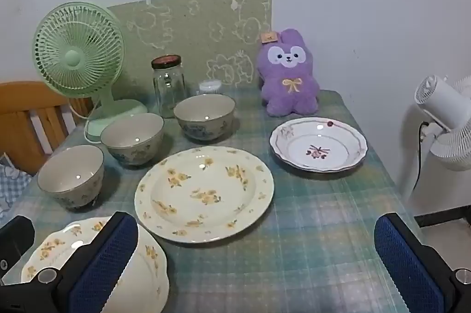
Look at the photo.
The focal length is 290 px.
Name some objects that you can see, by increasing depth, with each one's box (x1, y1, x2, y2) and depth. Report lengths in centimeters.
- ceramic bowl: [37, 145, 104, 209]; 41.7 cm
- yellow floral plate: [135, 146, 274, 243]; 42.6 cm
- green fan: [33, 2, 146, 138]; 45.8 cm
- ceramic bowl: [101, 113, 164, 166]; 52.3 cm
- white floral plate: [269, 117, 368, 173]; 53.2 cm
- ceramic bowl: [174, 94, 235, 141]; 58.2 cm
- glass jar: [151, 54, 186, 118]; 61.1 cm
- purple plush toy: [256, 29, 320, 116]; 63.2 cm

